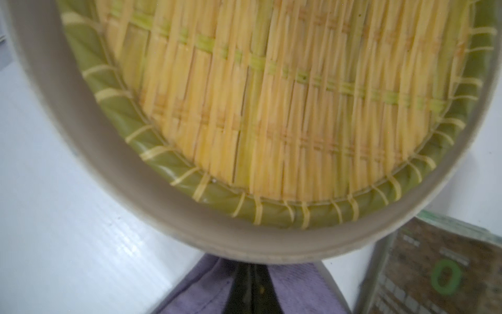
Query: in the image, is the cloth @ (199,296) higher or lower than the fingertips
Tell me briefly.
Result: In the image, the cloth @ (199,296) appears lower than the fingertips.
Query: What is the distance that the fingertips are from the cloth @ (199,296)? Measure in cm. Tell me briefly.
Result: It's 3 cm.
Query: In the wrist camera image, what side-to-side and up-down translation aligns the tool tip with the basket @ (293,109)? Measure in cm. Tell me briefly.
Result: Move the gripper 2 cm to the right and 7 cm up.
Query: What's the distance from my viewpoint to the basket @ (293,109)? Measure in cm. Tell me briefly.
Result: Around 8 cm.
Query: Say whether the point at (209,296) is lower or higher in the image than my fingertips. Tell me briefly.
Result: In the image, the point at (209,296) appears lower than the fingertips.
